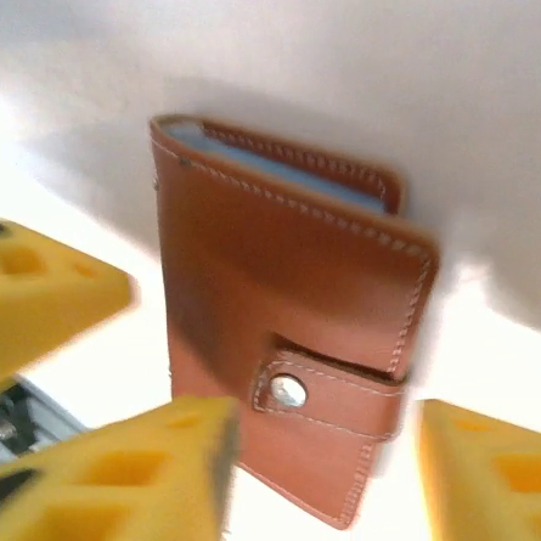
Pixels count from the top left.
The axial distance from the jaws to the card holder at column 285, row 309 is 2.6 centimetres.
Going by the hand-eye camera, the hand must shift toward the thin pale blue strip up.
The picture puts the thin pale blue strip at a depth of 11.4 centimetres.
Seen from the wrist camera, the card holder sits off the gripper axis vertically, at 0.8 centimetres up.
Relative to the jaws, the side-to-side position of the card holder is 1.0 centimetres left.
